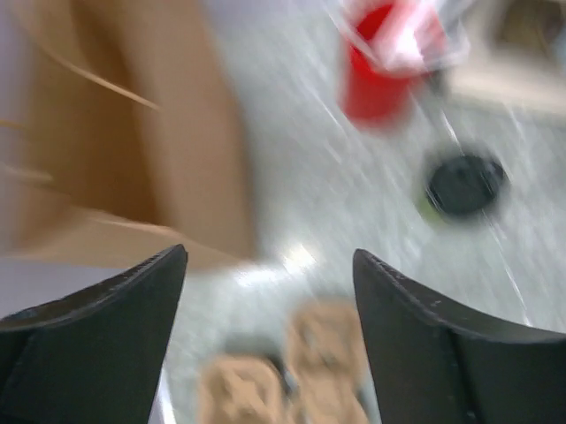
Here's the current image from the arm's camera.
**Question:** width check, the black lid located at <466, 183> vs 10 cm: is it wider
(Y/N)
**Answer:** N.

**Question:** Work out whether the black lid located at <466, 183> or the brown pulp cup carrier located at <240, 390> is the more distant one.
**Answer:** brown pulp cup carrier

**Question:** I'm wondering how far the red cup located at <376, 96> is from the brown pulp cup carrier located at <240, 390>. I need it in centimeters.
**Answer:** 42.5

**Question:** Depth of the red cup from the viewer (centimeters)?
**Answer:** 44.7

